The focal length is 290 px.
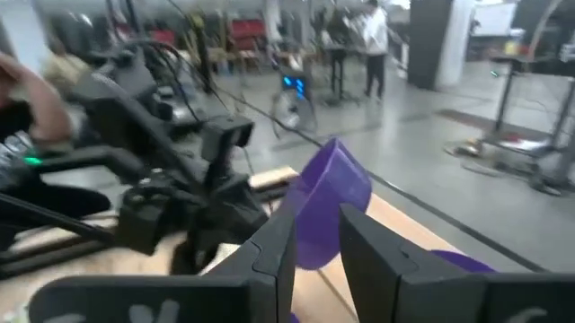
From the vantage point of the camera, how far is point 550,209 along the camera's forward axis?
2.311 m

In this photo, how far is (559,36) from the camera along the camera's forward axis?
8.901 ft

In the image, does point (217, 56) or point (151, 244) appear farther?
point (217, 56)

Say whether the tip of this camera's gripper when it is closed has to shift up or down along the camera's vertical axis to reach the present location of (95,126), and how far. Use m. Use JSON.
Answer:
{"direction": "up", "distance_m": 0.052}

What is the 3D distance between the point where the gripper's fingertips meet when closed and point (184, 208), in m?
0.187

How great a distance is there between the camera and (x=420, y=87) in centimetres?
587.8

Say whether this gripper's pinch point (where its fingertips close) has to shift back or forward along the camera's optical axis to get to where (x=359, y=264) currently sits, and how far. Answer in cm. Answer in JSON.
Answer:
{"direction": "back", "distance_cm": 2.8}

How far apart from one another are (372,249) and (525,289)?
1.48 inches

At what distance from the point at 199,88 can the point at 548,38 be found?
332.0 centimetres

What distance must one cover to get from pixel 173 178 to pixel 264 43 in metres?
5.507

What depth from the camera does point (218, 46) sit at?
16.662 ft

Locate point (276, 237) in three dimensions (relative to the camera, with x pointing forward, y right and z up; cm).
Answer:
(7.7, -0.3, -1.9)

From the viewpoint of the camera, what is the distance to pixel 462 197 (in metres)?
2.551

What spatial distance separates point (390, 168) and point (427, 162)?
449 mm

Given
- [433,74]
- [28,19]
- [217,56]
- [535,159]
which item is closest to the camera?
[535,159]

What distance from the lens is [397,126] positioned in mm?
4421

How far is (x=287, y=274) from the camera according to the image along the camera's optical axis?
0.247 ft

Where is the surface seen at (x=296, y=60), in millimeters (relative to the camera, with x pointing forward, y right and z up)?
(5043, 149, 1793)

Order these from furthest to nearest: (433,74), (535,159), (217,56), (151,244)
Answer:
(433,74)
(217,56)
(535,159)
(151,244)

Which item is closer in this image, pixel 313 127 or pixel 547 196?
pixel 547 196

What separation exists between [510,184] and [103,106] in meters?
3.343

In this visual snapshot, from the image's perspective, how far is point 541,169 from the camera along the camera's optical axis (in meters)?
2.797

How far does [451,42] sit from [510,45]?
208.7cm

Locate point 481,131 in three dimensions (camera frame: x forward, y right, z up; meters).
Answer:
(4.019, 2.685, 0.451)

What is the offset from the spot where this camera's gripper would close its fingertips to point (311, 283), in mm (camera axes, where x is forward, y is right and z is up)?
(465, 35, -217)

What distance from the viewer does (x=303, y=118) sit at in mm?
4511

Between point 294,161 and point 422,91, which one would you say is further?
point 422,91
